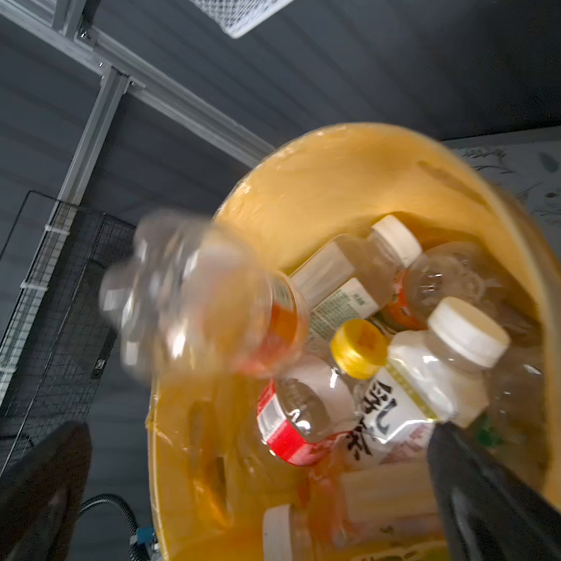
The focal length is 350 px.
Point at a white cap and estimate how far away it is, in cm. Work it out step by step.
Pixel: (459, 323)
Edges: (454, 350), (483, 312)
Size in pixels = √((483 - 454)² + (350 - 312)²) = 48 px
Physical size ≈ 2.8 cm
Distance = focal length × physical size / size in pixels = 350 × 2.8 / 48 = 20.4 cm
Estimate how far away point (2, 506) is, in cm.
6.6
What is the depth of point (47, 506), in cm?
7.7
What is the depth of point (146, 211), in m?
0.653
